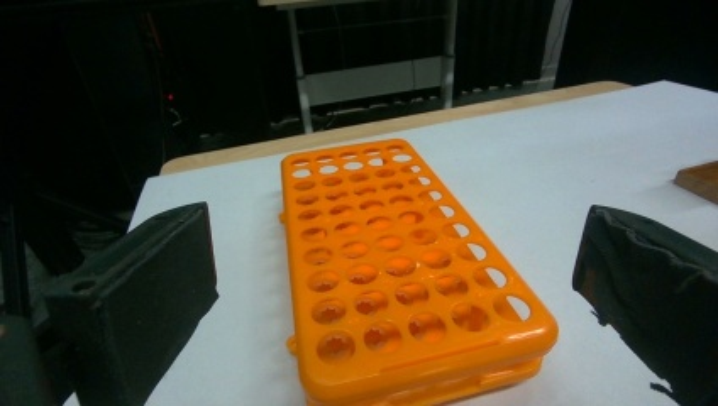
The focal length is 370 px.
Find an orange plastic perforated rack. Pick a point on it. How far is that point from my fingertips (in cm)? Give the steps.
Where the fingertips would meet: at (390, 228), depth ≈ 11.4 cm
Orange plastic perforated rack: at (425, 325), depth ≈ 18.5 cm
Ahead = object depth − fingertip depth = 18.5 − 11.4 = 7.1 cm
Right of the fingertips ≈ 2.4 cm
Down from the fingertips ≈ 5.4 cm
Total distance = √(ahead² + right² + down²) = √(7.1² + 2.4² + 5.4²) = 9.2 cm
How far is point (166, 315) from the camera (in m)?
0.07
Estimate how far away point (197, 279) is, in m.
0.08
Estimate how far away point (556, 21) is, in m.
2.38
